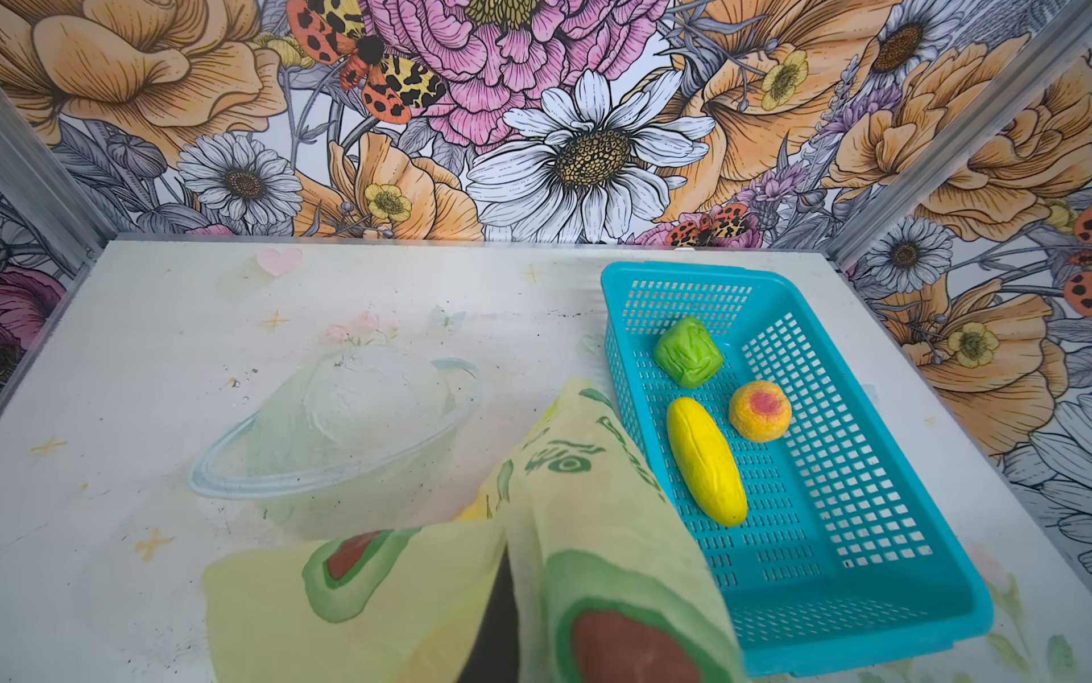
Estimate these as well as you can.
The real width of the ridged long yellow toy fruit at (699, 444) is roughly 5.3 cm.
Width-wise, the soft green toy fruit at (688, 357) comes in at 7.3 cm.
